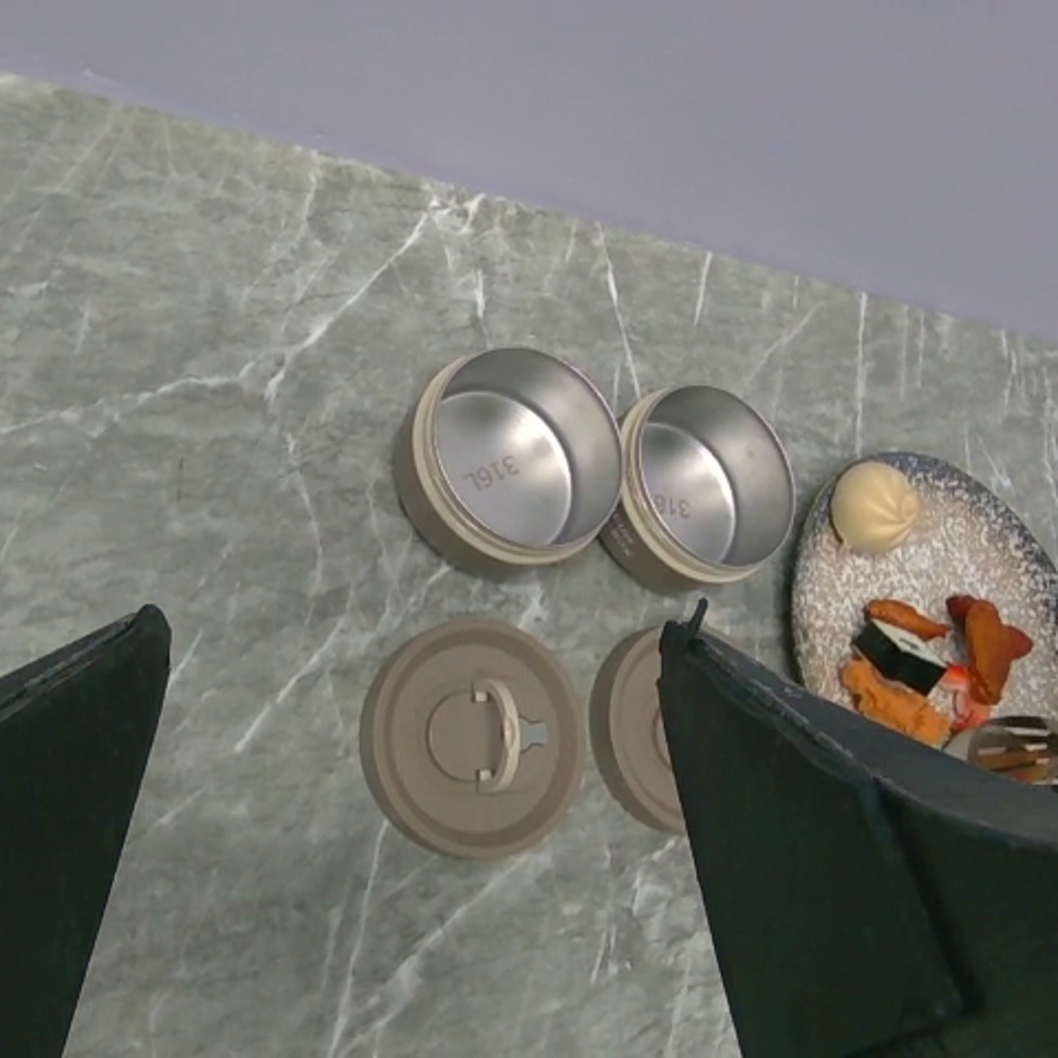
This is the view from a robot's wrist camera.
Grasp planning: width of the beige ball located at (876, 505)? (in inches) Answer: I'd put it at 2.0 inches.
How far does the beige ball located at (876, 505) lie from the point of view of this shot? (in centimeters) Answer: Depth: 53.8 centimeters.
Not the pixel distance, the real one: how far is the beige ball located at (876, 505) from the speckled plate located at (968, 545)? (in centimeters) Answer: Approximately 13.6 centimeters.
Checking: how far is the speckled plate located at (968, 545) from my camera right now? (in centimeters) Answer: Depth: 61.7 centimeters.
